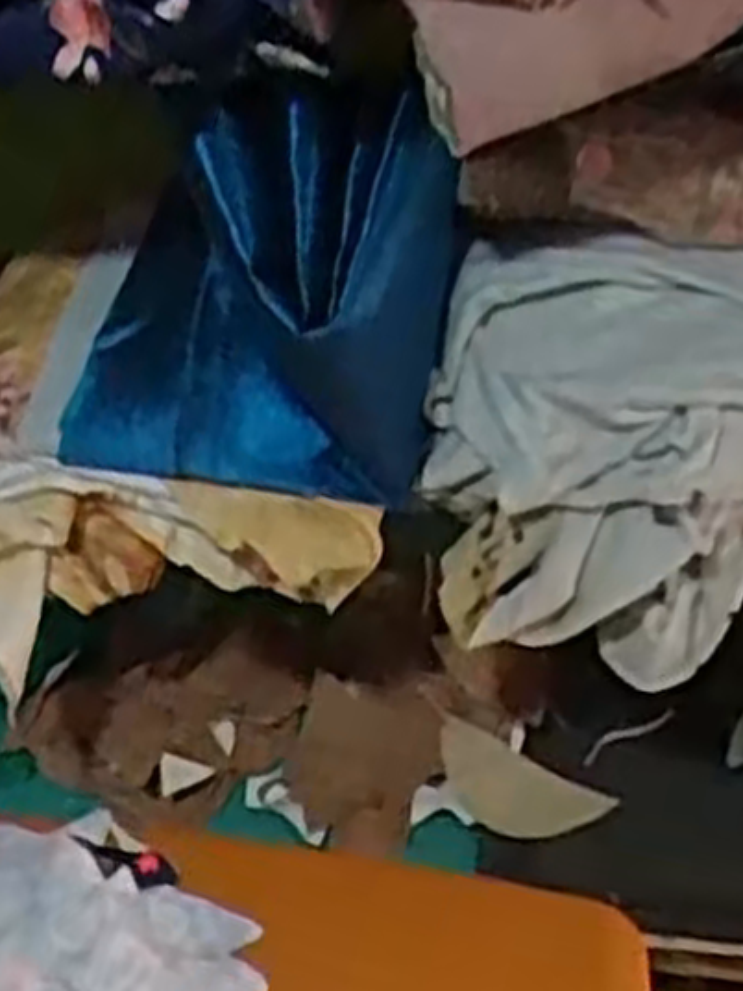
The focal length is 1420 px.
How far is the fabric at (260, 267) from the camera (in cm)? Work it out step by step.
Edges: (260, 80), (262, 489)
True size: about 19.1 cm
Apparent size = sqrt((262 - 260)^2 + (489 - 80)^2) = 409 px
Distance = focal length * true size / apparent size = 1420 * 19.1 / 409 = 66.3 cm
